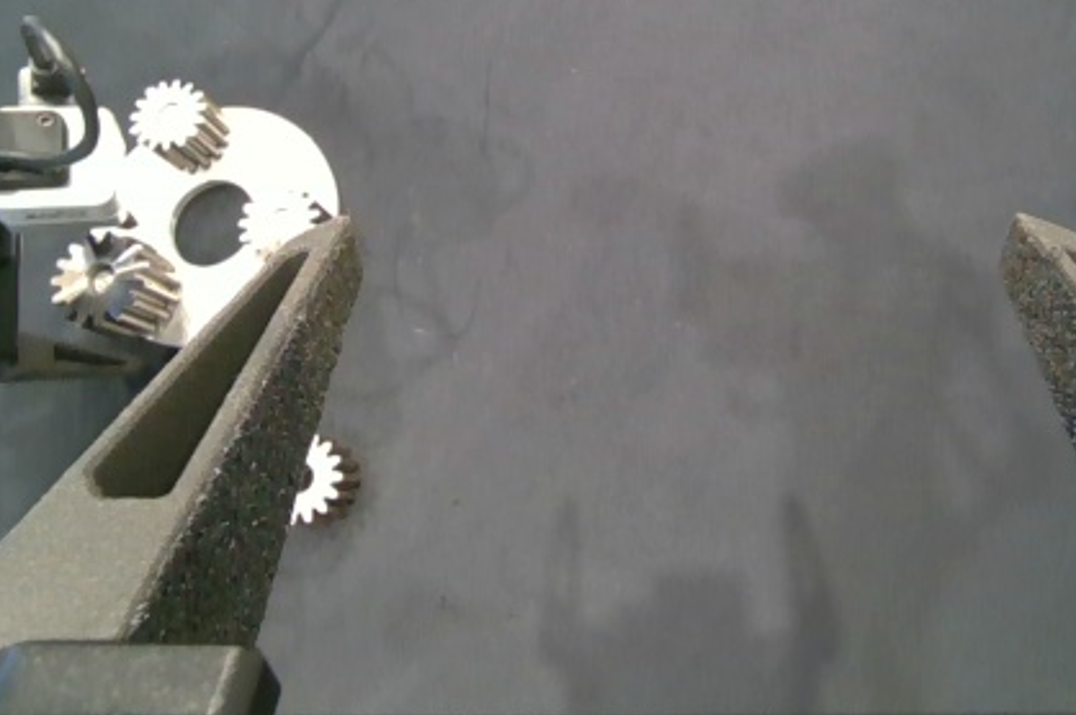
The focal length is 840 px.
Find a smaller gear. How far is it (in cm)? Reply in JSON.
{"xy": [176, 124], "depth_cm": 44.4}
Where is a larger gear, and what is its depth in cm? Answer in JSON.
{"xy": [114, 281], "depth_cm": 41.8}
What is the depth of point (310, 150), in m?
0.464
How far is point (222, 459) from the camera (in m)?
0.081
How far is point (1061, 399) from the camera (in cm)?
11.1
